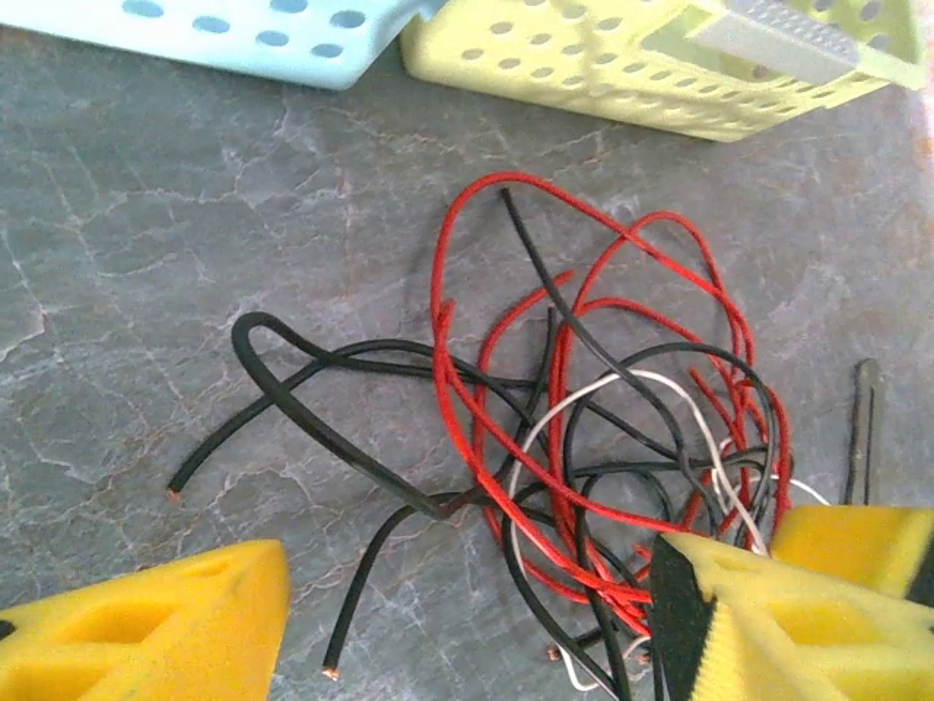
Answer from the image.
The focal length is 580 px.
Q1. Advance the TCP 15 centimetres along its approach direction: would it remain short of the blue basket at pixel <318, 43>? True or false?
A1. False.

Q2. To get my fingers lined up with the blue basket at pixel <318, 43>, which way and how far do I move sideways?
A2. 4.0 centimetres to the left.

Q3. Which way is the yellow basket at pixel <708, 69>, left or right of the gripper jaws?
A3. Right.

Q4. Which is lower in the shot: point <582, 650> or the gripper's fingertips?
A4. Point <582, 650>.

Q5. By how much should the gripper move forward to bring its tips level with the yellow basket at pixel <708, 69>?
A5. 16.1 centimetres.

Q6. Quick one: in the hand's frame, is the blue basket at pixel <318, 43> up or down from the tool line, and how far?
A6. 8.0 centimetres up.

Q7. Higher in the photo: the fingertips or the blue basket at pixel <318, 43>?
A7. The blue basket at pixel <318, 43>.

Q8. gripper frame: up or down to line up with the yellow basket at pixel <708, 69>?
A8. Up.

